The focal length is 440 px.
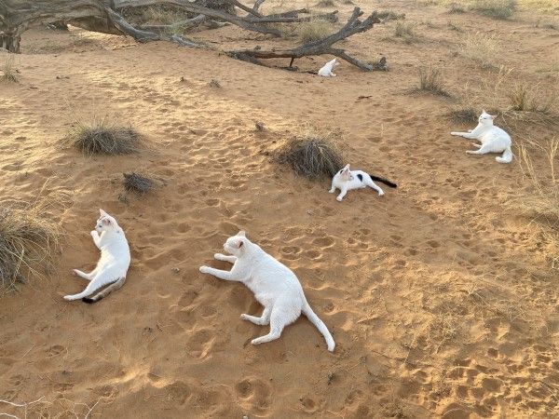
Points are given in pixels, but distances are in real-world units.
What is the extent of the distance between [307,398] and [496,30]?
50.4 feet

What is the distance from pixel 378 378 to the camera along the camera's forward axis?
3242 mm

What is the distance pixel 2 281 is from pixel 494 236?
192 inches

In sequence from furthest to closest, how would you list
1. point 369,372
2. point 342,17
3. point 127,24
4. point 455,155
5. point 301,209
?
point 342,17
point 127,24
point 455,155
point 301,209
point 369,372

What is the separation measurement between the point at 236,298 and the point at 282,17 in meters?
10.8

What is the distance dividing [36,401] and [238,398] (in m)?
1.29

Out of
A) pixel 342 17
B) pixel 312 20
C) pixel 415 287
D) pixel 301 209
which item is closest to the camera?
pixel 415 287

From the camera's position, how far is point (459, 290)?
4.11 m

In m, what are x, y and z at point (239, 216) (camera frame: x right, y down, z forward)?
(-0.43, 0.08, 4.79)

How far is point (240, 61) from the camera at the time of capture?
10094 mm

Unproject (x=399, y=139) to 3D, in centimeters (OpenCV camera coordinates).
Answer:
(192, -113, 703)

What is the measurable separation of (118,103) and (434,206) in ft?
16.5

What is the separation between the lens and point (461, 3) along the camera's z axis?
60.5 feet

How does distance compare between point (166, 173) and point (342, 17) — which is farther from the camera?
point (342, 17)

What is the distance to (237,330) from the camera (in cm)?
346

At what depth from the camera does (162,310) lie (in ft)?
11.7

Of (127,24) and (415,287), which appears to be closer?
(415,287)

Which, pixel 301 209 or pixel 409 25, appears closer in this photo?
pixel 301 209

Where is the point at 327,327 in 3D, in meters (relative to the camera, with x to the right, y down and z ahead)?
(0.40, 0.97, 3.61)

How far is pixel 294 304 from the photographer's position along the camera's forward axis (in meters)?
3.48

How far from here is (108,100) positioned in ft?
23.1

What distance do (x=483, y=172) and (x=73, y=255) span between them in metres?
5.35

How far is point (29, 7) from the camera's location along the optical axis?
31.2 feet
